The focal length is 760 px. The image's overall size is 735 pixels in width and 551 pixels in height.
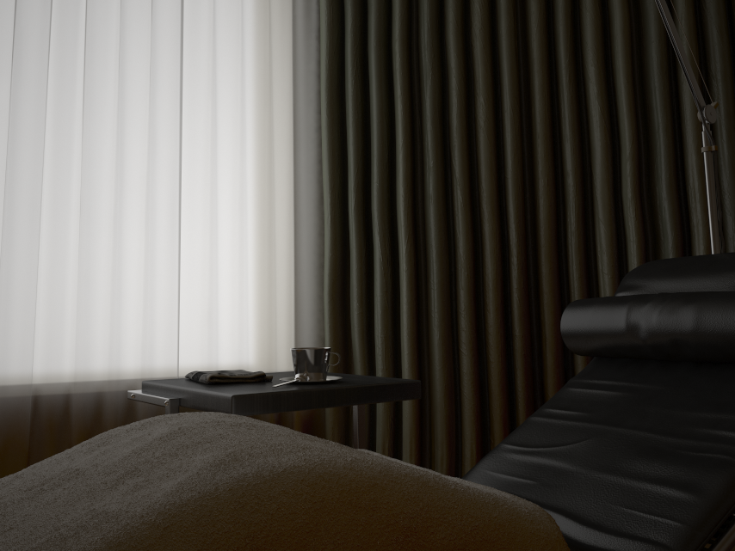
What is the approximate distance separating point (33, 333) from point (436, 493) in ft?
6.09

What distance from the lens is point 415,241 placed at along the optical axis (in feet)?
8.80

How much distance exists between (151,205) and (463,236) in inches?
42.2

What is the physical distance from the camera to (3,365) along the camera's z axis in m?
2.33

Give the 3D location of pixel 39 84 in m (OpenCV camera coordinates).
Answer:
(-1.08, -0.63, 2.43)

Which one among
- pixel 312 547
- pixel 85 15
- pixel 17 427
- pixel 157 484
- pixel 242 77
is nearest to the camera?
pixel 312 547

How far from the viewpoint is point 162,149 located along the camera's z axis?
2.62 metres

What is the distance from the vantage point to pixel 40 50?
244cm

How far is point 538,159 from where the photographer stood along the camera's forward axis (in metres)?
2.61

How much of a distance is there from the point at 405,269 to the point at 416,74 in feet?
2.42

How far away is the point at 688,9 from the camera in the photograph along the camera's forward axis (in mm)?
2453

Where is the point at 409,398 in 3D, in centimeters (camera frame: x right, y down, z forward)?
(10, 29, 182)

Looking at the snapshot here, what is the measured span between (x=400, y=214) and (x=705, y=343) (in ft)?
4.57

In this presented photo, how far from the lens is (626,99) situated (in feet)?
8.22

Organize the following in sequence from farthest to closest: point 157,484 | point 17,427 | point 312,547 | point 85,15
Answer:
point 85,15, point 17,427, point 157,484, point 312,547

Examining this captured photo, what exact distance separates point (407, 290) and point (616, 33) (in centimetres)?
112

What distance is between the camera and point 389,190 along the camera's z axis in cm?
274

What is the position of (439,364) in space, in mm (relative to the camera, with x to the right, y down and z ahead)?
(242, 300, 2607)

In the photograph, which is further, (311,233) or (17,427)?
(311,233)

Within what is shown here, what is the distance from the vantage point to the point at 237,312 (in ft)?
8.88

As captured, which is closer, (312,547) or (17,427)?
(312,547)

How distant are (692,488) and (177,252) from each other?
1.85 m
